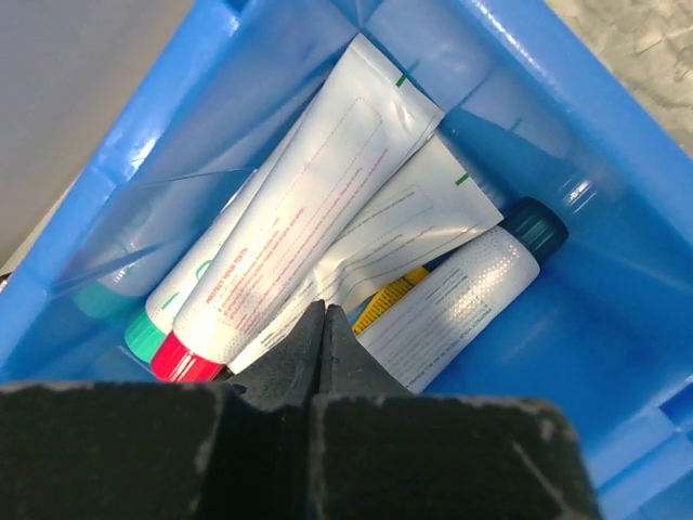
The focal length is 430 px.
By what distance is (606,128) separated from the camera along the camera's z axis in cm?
9.0

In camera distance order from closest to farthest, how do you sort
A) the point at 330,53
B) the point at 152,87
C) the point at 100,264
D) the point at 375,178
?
the point at 152,87, the point at 100,264, the point at 330,53, the point at 375,178

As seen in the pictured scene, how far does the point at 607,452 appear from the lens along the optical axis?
11.0 centimetres

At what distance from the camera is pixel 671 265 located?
0.11m

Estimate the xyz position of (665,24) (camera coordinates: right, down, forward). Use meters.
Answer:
(0.136, -0.101, 0.178)

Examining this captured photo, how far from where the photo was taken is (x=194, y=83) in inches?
3.69

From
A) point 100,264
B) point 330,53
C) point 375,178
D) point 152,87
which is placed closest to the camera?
point 152,87

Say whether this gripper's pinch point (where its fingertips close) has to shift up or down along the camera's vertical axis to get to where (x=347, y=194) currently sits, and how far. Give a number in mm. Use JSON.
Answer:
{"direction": "up", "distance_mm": 45}

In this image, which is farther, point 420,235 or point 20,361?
point 420,235

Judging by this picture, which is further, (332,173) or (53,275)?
(332,173)

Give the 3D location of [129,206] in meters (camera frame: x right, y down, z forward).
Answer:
(-0.057, -0.015, 0.111)

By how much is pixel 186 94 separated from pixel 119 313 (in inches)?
5.13

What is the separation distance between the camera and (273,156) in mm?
177

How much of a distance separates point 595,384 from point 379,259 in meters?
0.09

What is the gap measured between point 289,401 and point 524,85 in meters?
0.09

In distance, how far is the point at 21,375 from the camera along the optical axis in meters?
0.14

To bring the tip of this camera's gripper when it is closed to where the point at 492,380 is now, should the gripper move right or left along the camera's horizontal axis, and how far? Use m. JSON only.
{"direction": "right", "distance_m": 0.065}

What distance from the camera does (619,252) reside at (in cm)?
14.2

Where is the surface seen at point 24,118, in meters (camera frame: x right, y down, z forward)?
(-0.152, -0.068, 0.198)

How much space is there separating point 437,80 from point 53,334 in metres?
0.15

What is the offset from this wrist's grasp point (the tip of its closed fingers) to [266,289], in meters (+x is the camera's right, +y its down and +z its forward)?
(-0.026, -0.007, 0.025)

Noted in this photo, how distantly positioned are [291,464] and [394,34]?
13.4 centimetres

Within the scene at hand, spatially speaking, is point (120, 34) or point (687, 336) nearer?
point (687, 336)

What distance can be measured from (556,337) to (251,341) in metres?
0.12

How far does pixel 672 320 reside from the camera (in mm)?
117

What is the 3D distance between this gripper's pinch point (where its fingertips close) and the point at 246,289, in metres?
0.04

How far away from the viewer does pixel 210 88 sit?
0.10 meters
